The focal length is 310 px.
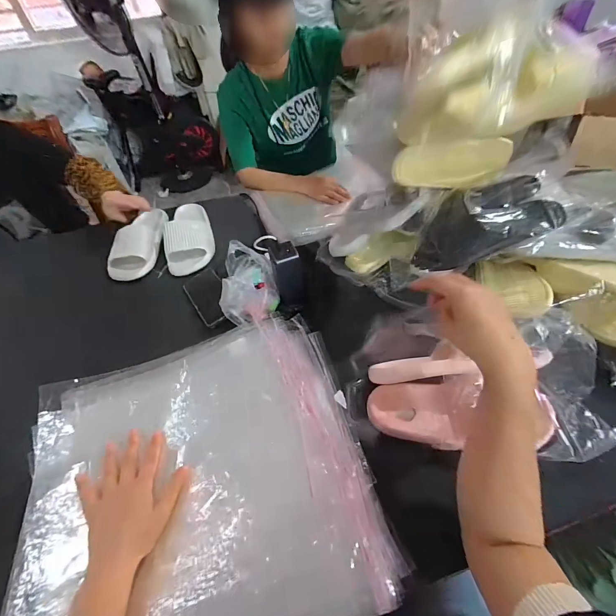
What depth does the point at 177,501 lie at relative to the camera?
0.415 meters

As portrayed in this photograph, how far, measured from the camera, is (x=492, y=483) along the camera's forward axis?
0.320 meters

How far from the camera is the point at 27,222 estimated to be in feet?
3.287

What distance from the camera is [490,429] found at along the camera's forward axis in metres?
0.316

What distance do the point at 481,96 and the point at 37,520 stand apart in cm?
76.2

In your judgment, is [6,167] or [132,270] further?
[6,167]

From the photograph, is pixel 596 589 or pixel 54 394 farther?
pixel 596 589

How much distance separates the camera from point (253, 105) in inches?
37.93

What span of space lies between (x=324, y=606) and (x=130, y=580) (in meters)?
0.229

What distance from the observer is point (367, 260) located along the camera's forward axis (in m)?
0.700

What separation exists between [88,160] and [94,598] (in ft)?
3.554

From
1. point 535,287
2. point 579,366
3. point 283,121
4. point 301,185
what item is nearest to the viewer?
point 579,366

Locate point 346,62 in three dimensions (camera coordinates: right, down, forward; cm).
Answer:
(10.1, -63.3, 78.8)

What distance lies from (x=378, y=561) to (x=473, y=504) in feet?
0.408

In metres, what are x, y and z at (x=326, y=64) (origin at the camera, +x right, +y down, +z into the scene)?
(0.057, -0.736, 0.924)

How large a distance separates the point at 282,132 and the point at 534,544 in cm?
113.4

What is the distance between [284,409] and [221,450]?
0.109m

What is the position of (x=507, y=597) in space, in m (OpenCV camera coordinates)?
(0.197, 0.286, 0.302)

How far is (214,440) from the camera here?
0.459 meters

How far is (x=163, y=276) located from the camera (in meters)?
0.760

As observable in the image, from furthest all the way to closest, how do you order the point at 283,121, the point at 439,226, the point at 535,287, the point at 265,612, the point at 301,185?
the point at 283,121, the point at 301,185, the point at 439,226, the point at 535,287, the point at 265,612

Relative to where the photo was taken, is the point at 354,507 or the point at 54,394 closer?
the point at 354,507

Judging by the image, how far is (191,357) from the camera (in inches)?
20.85
